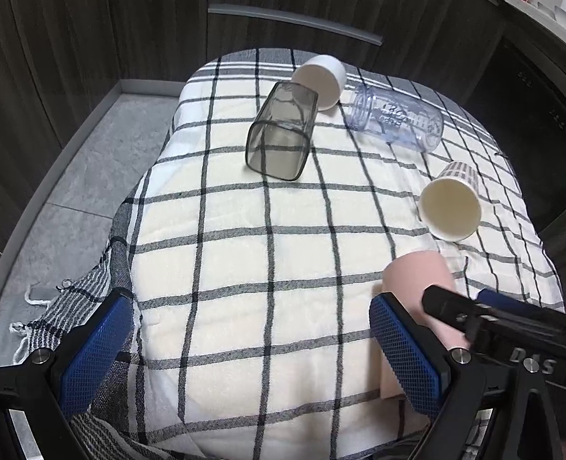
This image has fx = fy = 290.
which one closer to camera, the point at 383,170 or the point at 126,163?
point at 383,170

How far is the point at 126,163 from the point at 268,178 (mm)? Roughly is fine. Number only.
791

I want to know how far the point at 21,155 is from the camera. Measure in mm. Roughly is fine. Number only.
530

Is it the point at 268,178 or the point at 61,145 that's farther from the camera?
point at 61,145

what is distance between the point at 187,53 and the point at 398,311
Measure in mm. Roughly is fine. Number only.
1104

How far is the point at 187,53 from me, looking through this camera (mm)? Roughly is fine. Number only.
881

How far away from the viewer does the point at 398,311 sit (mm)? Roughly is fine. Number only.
98

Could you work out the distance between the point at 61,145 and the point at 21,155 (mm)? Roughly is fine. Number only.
199

